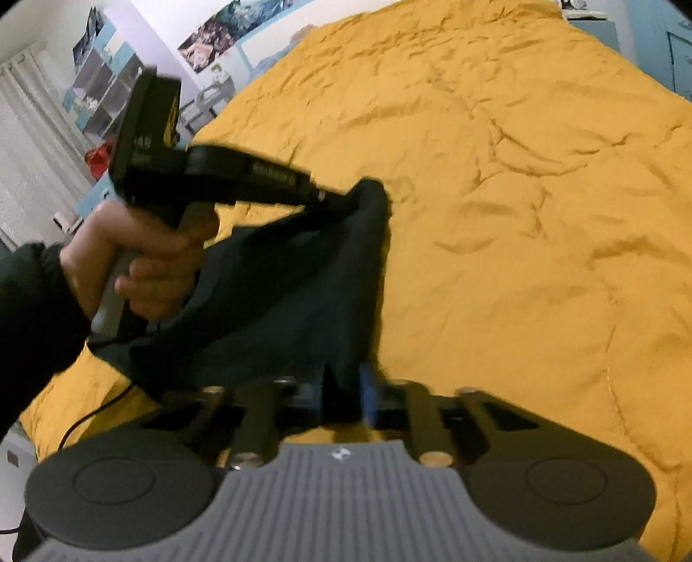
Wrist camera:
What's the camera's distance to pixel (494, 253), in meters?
Its depth is about 0.180 meters.
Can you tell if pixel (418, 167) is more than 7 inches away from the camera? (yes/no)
yes
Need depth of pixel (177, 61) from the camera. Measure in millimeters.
The camera is 1707 millimeters from pixel (177, 61).
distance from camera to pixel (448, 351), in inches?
6.2 inches from the camera.
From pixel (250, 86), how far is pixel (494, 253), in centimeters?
roughly 144.1 centimeters
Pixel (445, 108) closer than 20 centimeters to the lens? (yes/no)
no
